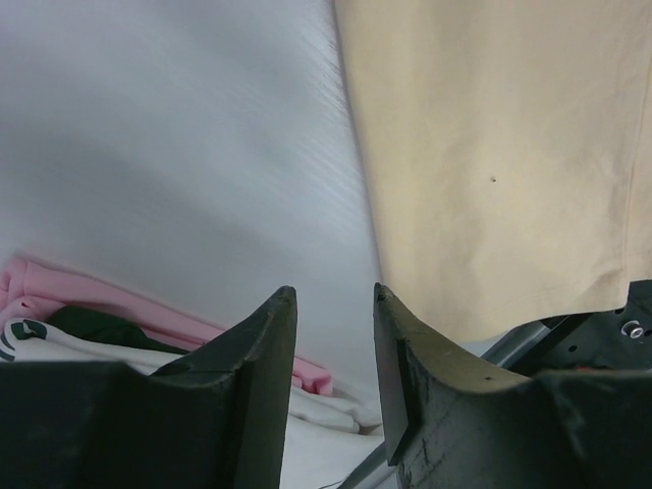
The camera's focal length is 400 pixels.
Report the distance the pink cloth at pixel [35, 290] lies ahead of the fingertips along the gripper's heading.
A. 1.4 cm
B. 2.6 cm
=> B. 2.6 cm
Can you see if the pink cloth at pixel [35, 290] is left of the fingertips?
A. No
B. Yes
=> B. Yes
